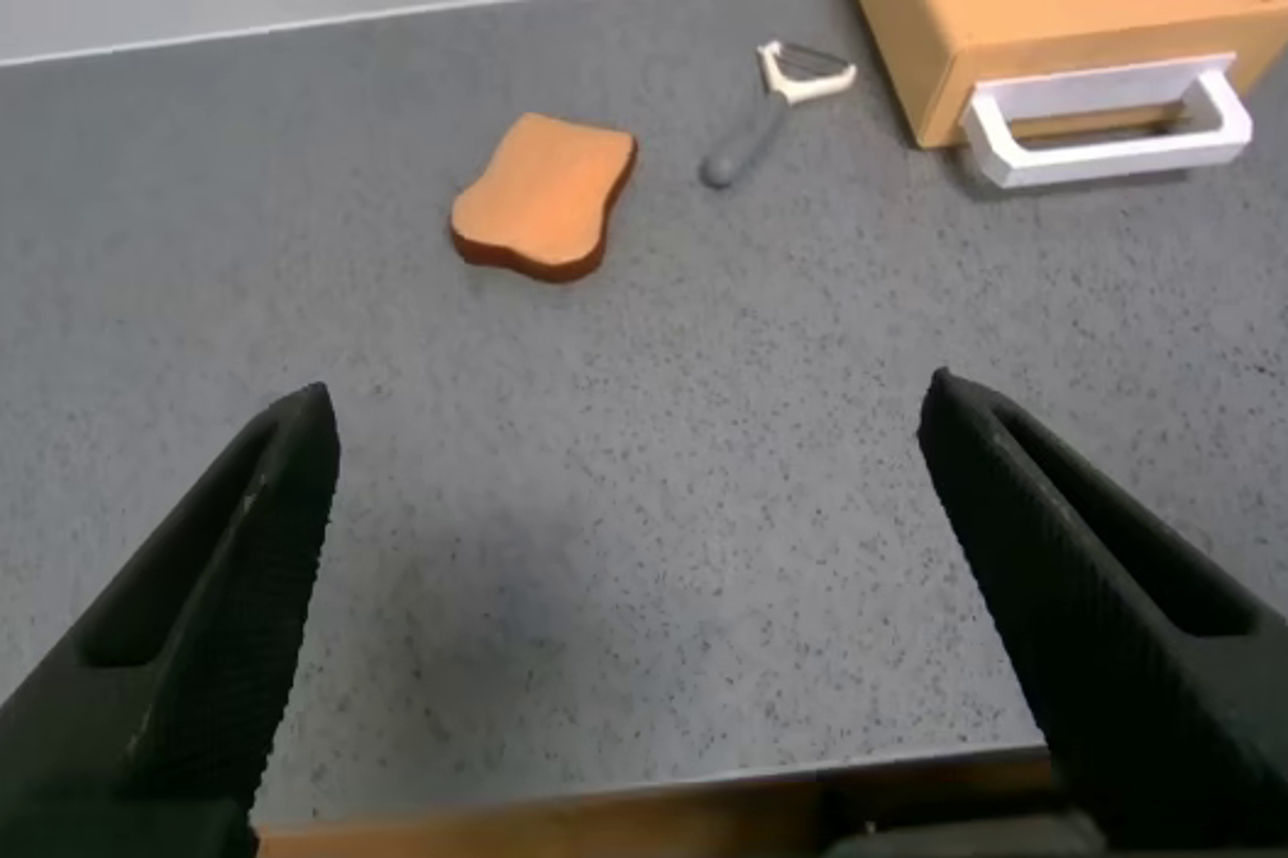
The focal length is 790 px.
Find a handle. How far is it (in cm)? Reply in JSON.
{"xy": [1186, 81], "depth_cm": 46.1}
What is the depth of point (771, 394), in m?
0.434
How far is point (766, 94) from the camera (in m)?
0.531
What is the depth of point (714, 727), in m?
0.361
